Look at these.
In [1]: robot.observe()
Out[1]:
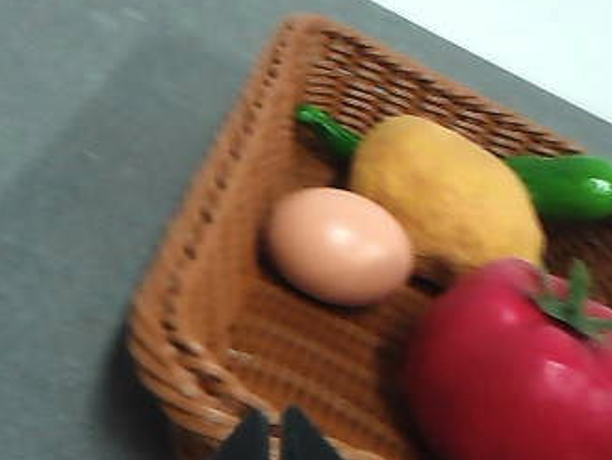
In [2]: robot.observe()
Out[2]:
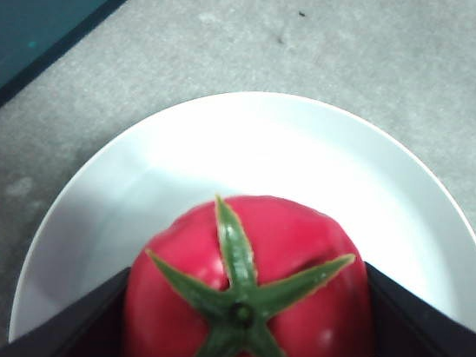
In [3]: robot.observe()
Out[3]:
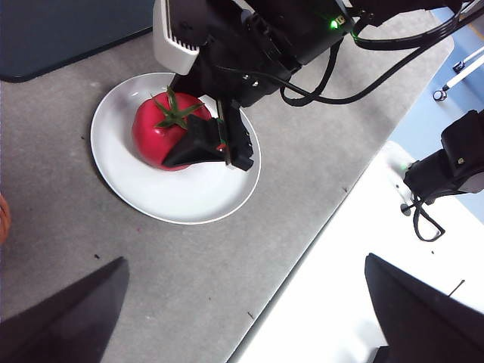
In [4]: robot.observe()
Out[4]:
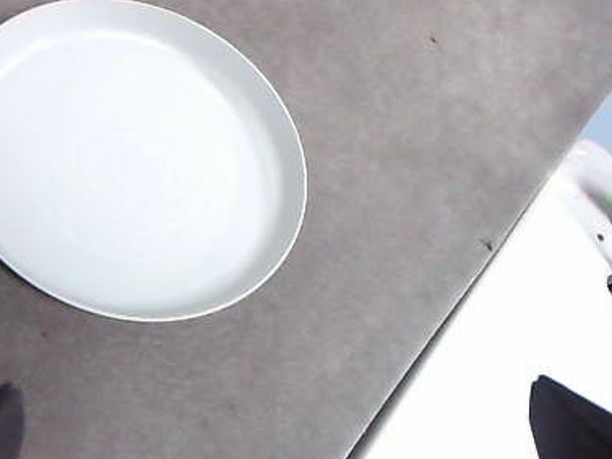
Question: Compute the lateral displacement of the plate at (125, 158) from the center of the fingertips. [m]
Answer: left 0.08

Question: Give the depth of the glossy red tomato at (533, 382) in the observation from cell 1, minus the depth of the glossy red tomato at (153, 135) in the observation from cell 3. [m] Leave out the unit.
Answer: -0.08

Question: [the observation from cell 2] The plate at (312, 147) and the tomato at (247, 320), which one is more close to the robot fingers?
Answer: tomato

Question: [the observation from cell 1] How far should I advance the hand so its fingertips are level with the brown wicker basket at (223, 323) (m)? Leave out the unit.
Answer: 0.16

